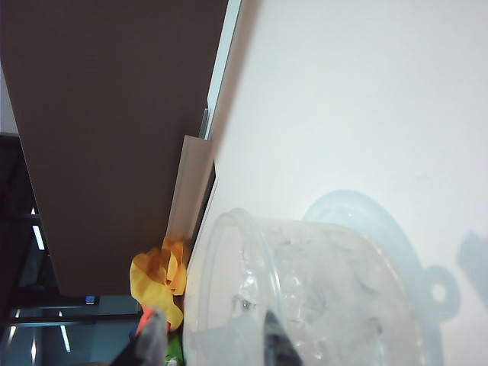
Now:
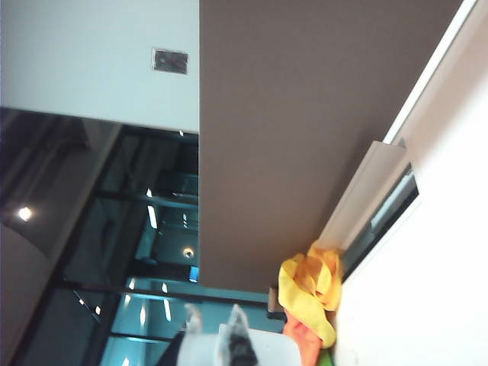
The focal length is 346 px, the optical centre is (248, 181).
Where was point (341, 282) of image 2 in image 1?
[186, 267]
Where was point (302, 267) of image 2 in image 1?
[156, 260]
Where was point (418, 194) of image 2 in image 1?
[215, 177]
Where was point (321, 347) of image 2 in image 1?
[169, 330]
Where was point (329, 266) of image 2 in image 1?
[175, 254]
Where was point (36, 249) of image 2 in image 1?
out of view
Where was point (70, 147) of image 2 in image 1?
out of view
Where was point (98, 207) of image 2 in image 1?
out of view
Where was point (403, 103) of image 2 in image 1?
[205, 102]
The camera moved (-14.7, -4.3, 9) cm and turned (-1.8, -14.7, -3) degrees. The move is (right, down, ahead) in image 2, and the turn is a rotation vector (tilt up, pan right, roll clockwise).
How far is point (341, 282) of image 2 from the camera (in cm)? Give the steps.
Same point in image 1: (186, 267)
Lens distortion: small
With the camera's turn undone = (186, 267) rotated by (1.8, 14.7, 3) degrees = (272, 253)
Disparity in x = 272 - 341 = -69 px
Pixels from centre = 272 - 248 = 24 px
Depth = (focal length * move right - pixels from centre * move ahead) / disparity = (346 * (-14.7) - 24 * 9) / (-69) = (-5086.2 - 216) / (-69) = -5302.2 / (-69) = 76.8 cm
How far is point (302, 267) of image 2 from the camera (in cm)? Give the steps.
Same point in image 1: (156, 260)
Lens distortion: small
With the camera's turn undone = (156, 260) rotated by (1.8, 14.7, 3) degrees = (244, 244)
Disparity in x = 244 - 302 = -58 px
Pixels from centre = 244 - 248 = -4 px
Depth = (focal length * move right - pixels from centre * move ahead) / disparity = (346 * (-14.7) - (-4) * 9) / (-58) = (-5086.2 - (-36)) / (-58) = -5050.2 / (-58) = 87.1 cm
